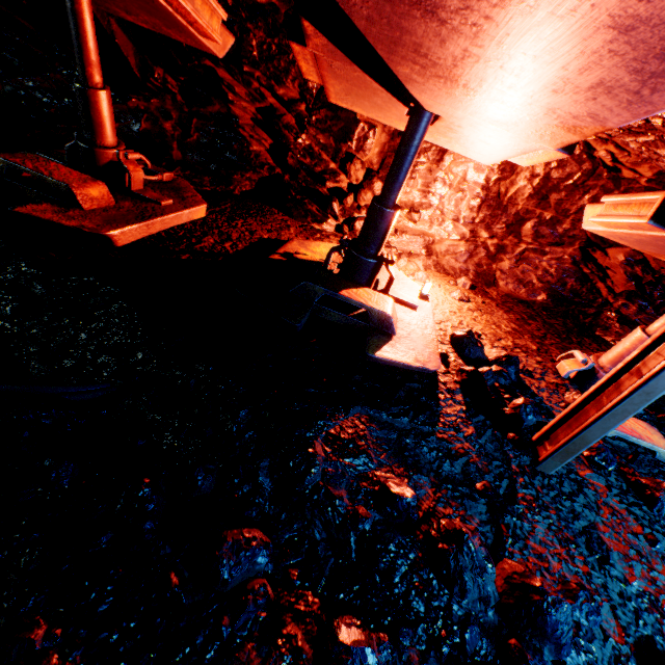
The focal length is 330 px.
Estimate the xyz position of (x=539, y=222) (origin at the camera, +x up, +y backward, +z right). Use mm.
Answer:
(1524, -4621, 2881)

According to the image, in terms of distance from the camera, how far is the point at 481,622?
1429mm

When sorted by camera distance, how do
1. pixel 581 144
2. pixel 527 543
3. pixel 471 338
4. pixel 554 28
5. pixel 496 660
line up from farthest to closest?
pixel 581 144, pixel 471 338, pixel 527 543, pixel 496 660, pixel 554 28

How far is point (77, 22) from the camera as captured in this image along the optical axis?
2535 mm

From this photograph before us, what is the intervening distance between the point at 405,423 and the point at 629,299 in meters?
4.85

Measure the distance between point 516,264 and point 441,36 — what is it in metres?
4.29

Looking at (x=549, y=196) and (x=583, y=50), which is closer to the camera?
(x=583, y=50)

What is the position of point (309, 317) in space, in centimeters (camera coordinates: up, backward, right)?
(12, -269, -19)

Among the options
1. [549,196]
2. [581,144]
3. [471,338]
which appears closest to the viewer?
[471,338]

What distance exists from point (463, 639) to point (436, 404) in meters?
1.23

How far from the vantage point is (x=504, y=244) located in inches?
195

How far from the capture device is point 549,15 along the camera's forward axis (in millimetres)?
1114

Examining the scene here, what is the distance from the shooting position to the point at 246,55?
4.13m

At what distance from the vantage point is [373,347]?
244 centimetres

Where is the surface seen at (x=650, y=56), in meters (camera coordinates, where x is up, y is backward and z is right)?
(0.93, -1.12, 1.08)

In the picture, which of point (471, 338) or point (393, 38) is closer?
point (393, 38)

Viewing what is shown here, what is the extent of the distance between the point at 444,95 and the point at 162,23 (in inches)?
97.0

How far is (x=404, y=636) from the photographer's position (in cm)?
129

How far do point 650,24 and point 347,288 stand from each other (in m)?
2.03

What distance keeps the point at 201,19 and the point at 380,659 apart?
381 cm

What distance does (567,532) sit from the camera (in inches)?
73.2

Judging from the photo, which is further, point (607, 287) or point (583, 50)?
point (607, 287)

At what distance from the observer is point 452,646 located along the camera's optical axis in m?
1.34
